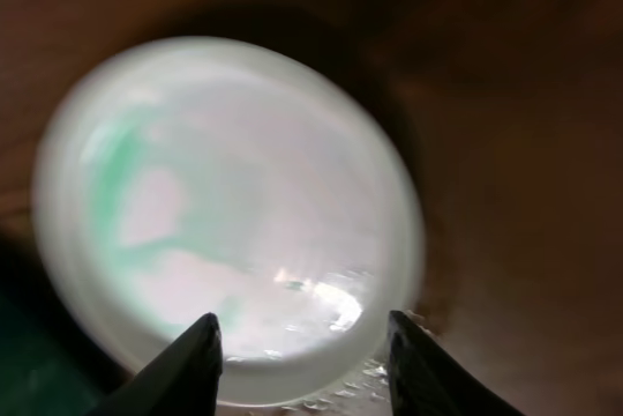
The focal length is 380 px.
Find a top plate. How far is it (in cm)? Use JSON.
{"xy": [225, 197], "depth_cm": 19.5}
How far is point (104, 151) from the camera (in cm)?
19.3
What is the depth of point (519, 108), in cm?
17.1
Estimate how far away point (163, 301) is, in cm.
22.0
